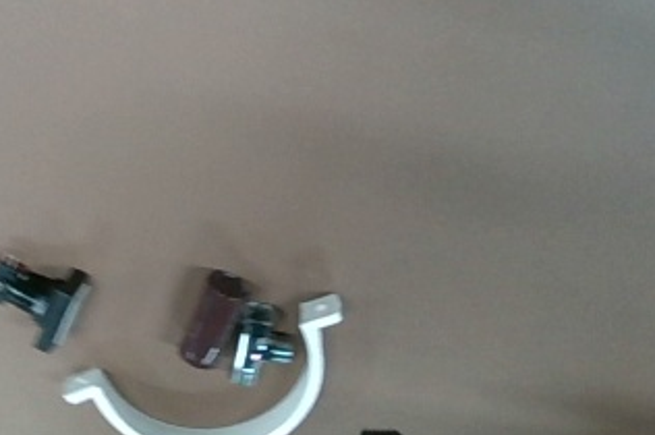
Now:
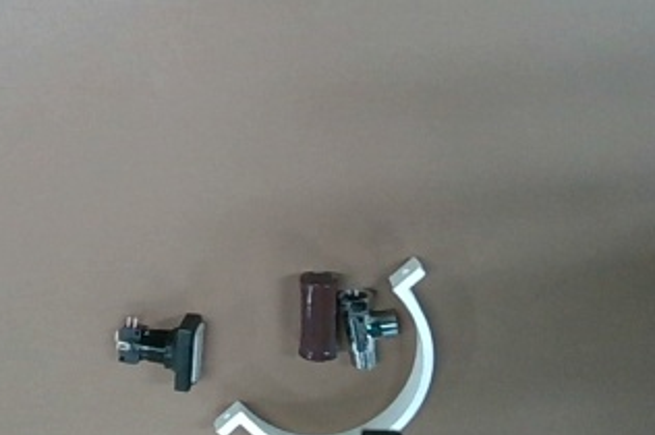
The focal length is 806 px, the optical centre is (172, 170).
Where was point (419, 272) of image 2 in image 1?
[336, 316]
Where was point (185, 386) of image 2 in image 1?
[45, 346]
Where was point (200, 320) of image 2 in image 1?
[85, 280]
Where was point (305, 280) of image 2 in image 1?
[213, 281]
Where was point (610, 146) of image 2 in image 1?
[584, 254]
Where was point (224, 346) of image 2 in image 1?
[103, 312]
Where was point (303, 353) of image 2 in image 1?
[184, 348]
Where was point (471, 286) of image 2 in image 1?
[381, 340]
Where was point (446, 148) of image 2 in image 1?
[417, 197]
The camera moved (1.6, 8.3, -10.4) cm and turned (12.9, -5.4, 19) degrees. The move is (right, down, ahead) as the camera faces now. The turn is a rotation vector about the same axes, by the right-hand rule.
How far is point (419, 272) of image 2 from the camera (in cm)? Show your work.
In image 1: (336, 316)
Lens distortion: small
Corrected for the turn = (336, 316) rotated by (-12.9, 5.4, -19) degrees = (503, 436)
Shift in y = 436 − 272 = 164 px
Pixels from centre = 436 − 170 = 266 px
Depth = (focal length × move down − pixels from centre × move ahead) ÷ shift = (806 × 8.3 − 266 × (-10.4)) ÷ 164 = (6689.8 − (-2766.4)) ÷ 164 = 9456.2 ÷ 164 = 57.7 cm
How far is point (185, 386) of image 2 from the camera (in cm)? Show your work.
In image 1: (45, 346)
Lens distortion: small
Corrected for the turn = (45, 346) rotated by (-12.9, 5.4, -19) degrees = (214, 567)
Shift in y = 567 − 386 = 181 px
Pixels from centre = 567 − 170 = 397 px
Depth = (focal length × move down − pixels from centre × move ahead) ÷ shift = (806 × 8.3 − 397 × (-10.4)) ÷ 181 = (6689.8 − (-4128.8)) ÷ 181 = 10818.6 ÷ 181 = 59.8 cm
